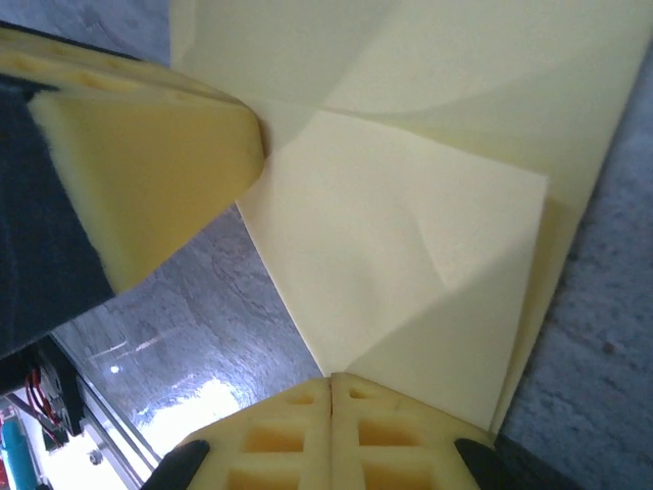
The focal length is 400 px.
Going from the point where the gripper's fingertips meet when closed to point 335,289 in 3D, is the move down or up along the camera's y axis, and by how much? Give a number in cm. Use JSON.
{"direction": "up", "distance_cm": 2.6}

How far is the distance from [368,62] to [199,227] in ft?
0.144

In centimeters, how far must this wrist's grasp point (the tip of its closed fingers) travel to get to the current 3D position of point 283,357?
1.9

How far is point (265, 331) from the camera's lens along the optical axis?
109mm

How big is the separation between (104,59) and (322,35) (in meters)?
0.050

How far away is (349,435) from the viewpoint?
6.5 centimetres

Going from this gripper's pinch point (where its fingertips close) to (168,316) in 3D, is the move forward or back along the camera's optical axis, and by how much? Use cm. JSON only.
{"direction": "forward", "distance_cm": 5.6}

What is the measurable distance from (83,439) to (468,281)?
0.369 m

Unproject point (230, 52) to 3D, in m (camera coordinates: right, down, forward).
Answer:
(-0.022, -0.043, 0.089)

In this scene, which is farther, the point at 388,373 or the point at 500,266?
the point at 388,373

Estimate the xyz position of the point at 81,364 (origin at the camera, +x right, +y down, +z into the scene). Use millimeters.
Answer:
(-169, 82, 270)

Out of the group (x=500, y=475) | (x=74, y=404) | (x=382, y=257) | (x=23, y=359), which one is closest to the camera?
(x=500, y=475)

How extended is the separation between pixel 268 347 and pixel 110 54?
0.270 ft

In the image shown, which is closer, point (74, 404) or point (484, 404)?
point (484, 404)

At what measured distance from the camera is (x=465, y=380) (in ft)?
0.232

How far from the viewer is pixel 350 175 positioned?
75mm

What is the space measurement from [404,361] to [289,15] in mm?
70

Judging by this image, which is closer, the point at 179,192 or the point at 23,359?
the point at 179,192

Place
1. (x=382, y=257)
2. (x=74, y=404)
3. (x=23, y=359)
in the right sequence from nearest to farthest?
(x=382, y=257) → (x=74, y=404) → (x=23, y=359)

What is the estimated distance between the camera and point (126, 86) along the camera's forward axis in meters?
0.073

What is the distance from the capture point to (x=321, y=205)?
82 mm

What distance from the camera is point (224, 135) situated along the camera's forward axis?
0.255 feet

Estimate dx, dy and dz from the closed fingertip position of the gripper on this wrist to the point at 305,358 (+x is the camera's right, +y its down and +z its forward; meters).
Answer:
(-0.007, -0.007, 0.007)

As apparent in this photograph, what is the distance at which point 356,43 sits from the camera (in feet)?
0.221

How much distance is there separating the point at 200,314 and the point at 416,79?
102 mm

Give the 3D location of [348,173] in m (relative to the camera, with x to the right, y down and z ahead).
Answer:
(0.004, -0.014, 0.076)

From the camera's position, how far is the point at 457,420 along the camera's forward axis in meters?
0.071
